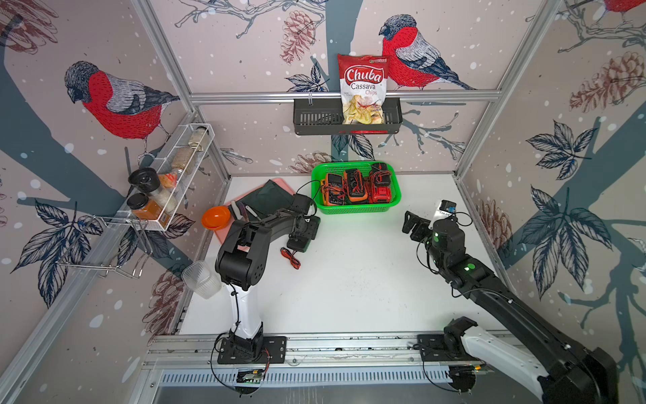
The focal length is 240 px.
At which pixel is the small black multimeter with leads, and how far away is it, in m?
(381, 176), 1.026 m
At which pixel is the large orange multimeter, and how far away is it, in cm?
(361, 197), 104.3 cm
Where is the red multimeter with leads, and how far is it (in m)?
(380, 183), 1.021 m
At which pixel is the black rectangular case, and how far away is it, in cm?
(356, 189), 100.5 cm
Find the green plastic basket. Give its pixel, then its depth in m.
(319, 169), 1.144 m
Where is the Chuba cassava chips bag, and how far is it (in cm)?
(363, 94), 84.3 cm
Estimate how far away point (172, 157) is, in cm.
79.3
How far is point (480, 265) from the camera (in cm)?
56.5
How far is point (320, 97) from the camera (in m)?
0.981
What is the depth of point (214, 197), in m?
1.195
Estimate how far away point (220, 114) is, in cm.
101.9
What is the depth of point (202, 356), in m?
0.747
